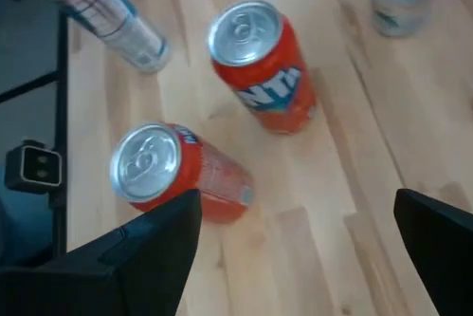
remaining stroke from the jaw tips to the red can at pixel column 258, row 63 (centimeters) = 11.3
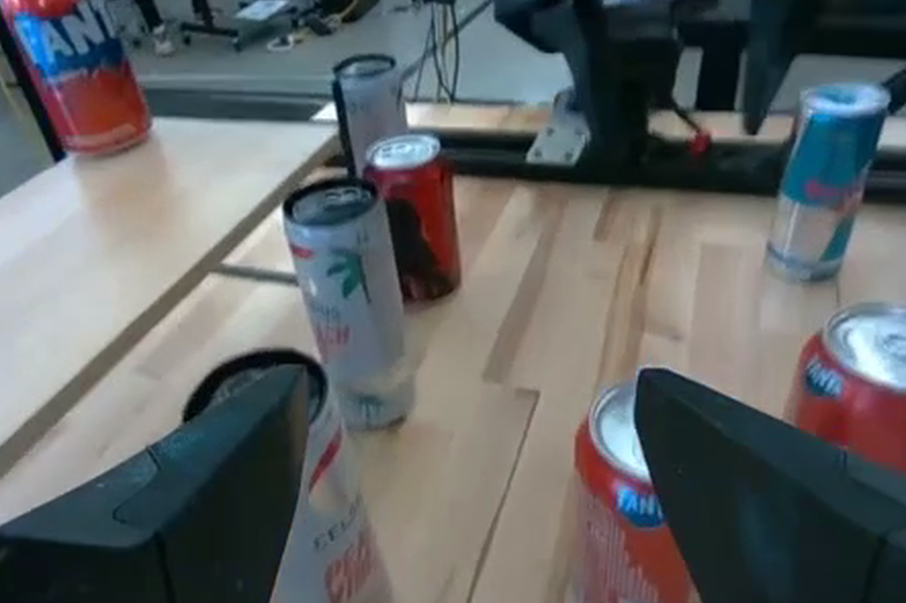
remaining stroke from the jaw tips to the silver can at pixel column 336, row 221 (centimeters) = 23.9
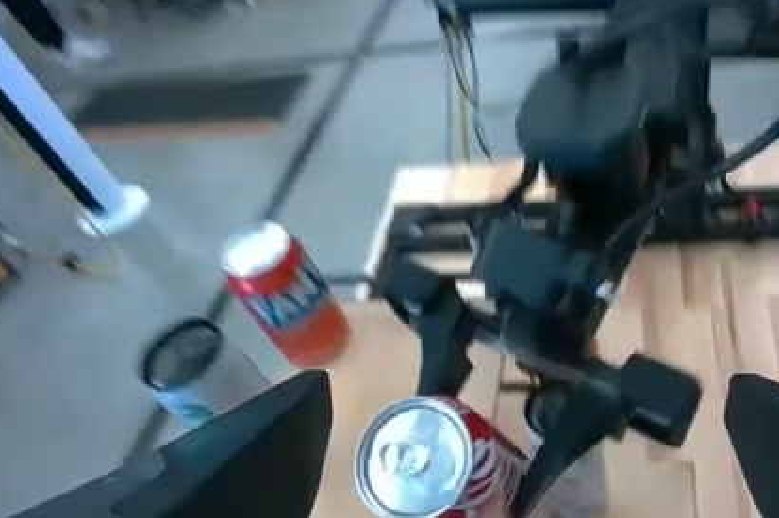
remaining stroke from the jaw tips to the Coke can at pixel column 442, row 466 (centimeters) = 11.6
